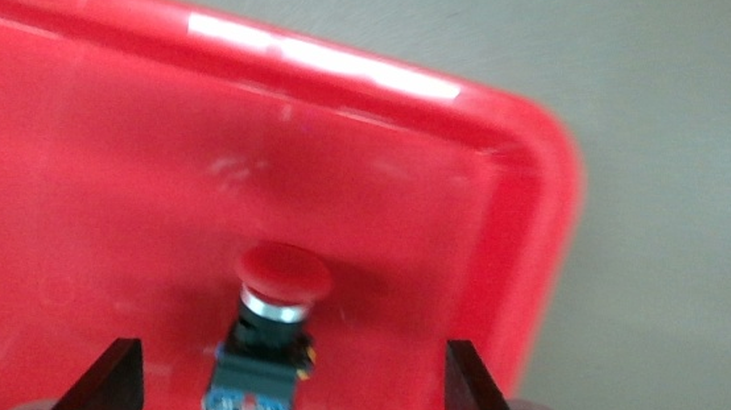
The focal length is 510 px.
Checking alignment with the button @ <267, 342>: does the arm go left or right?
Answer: The answer is left.
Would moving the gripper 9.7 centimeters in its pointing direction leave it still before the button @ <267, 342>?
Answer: No.
